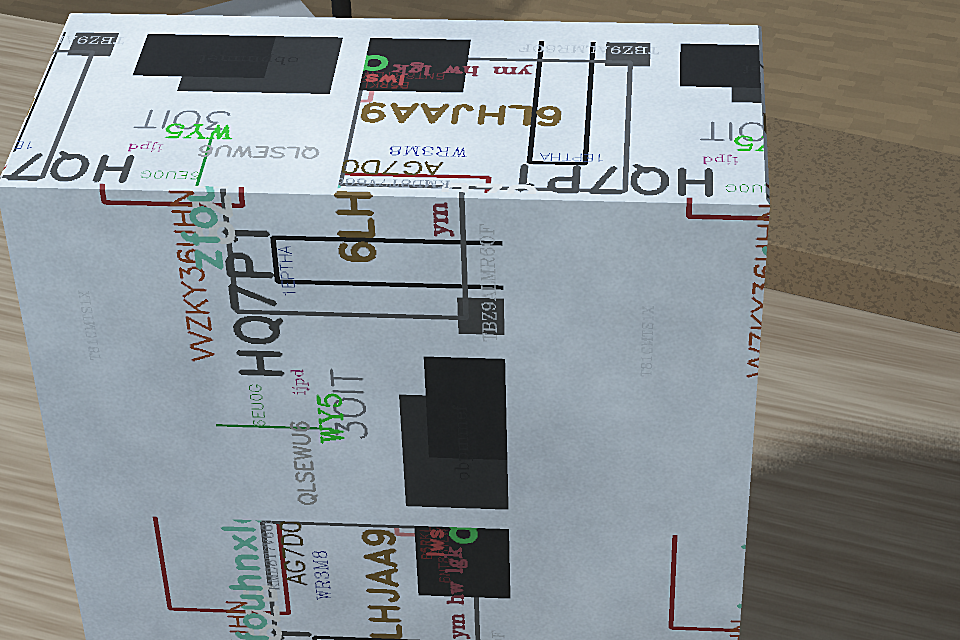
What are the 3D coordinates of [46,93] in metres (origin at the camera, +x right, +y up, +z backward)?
(-0.092, 0.048, -0.464)

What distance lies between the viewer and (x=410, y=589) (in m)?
0.503

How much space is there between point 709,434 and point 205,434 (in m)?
0.109

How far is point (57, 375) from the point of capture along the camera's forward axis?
1.541 ft

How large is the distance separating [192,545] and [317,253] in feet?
0.299

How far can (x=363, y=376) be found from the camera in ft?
1.520

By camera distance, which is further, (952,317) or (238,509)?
(952,317)

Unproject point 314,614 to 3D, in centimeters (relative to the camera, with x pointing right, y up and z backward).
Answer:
(-3.9, -6.9, -51.0)

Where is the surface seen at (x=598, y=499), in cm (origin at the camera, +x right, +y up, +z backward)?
(2.6, -3.9, -48.1)

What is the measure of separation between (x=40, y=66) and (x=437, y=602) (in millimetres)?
444

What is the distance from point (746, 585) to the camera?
2.119 feet

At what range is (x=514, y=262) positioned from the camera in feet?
1.448

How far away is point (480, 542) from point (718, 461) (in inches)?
2.30

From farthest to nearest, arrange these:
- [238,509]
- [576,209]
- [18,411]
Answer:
1. [18,411]
2. [238,509]
3. [576,209]

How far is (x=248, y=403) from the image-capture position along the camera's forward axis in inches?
18.53

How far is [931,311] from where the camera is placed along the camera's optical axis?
733 millimetres

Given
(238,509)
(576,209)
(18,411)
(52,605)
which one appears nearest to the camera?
(576,209)

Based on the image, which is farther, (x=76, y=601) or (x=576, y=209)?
(x=76, y=601)

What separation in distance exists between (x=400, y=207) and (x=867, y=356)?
0.327m

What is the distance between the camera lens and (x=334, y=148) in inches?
17.54

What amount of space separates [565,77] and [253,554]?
0.131 meters

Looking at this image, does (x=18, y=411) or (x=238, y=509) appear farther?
(x=18, y=411)

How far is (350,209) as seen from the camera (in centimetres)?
43.6
